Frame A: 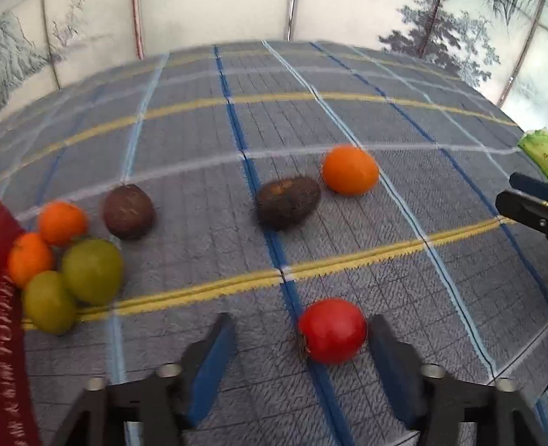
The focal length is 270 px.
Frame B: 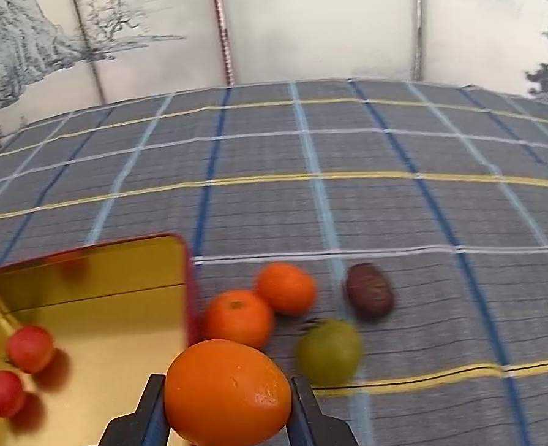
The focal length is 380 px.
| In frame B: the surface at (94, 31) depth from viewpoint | 961 millimeters |
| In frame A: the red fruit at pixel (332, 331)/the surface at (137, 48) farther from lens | The surface at (137, 48) |
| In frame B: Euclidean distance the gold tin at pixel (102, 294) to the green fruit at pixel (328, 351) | 169 millimeters |
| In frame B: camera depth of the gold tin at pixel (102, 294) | 251 millimeters |
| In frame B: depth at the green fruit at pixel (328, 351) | 183 millimeters |
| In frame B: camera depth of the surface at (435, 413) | 176 millimeters |
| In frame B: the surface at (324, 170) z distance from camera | 376 millimeters |
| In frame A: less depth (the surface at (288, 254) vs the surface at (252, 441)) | The surface at (252, 441) |
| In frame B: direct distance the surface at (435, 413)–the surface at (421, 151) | 307 millimeters |
